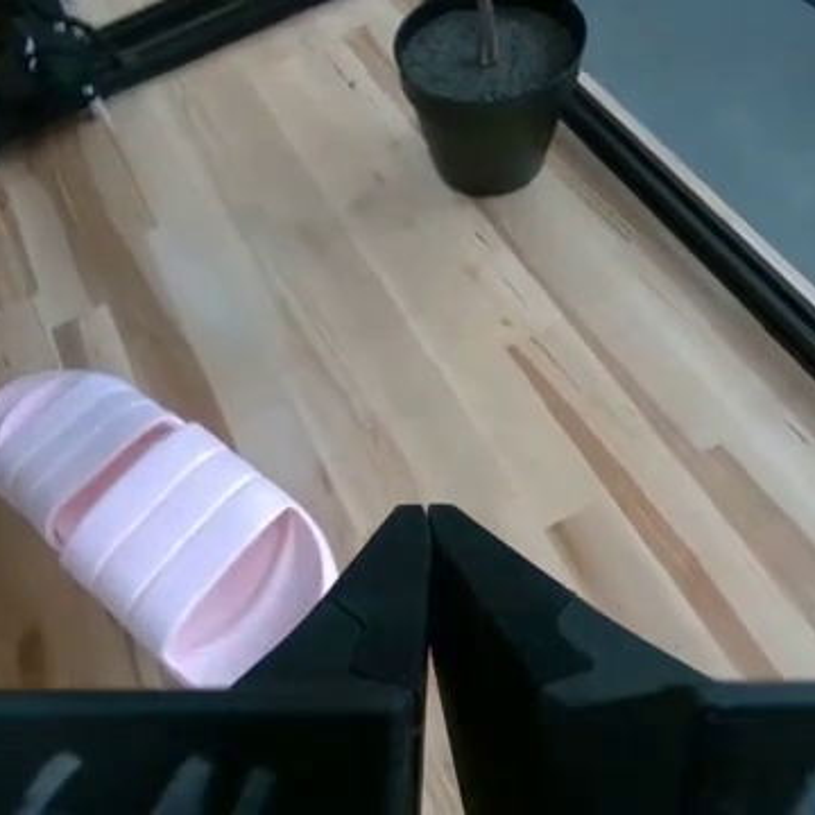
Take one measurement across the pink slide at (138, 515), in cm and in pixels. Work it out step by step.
Physical size: about 9.3 cm
Opposite edges: (76, 578), (215, 439)
Apparent size = sqrt((215 - 76)^2 + (578 - 439)^2) = 197 px
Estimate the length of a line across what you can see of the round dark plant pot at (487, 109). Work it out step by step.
Physical size: about 10.0 cm
Opposite edges: (408, 98), (564, 98)
Apparent size = 564 - 408 = 156 px
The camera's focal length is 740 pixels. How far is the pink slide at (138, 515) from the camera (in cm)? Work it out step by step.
Distance from the camera = focal length * physical size / apparent size = 740 * 9.3 / 197 = 34.9 cm
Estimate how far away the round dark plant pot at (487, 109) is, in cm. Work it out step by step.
Distance from the camera = focal length * physical size / apparent size = 740 * 10.0 / 156 = 47.4 cm
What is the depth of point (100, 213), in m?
0.60
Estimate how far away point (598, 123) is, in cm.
54.1
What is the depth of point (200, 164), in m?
0.61
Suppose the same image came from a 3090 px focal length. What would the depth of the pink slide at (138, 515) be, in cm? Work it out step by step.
Distance from the camera = focal length * physical size / apparent size = 3090 * 9.3 / 197 = 145.9 cm
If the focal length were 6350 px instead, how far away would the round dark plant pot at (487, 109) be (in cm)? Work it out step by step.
Distance from the camera = focal length * physical size / apparent size = 6350 * 10.0 / 156 = 407.1 cm
